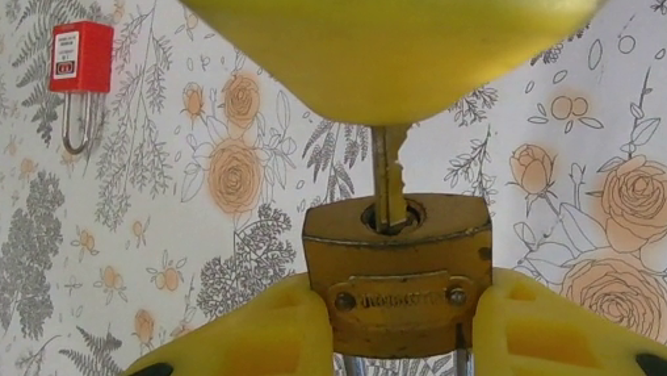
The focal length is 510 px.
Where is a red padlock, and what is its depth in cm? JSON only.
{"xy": [80, 53], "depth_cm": 32.7}
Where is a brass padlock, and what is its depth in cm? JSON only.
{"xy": [402, 293], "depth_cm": 7.9}
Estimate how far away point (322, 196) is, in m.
0.248
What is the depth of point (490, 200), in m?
0.207
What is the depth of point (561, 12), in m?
0.041
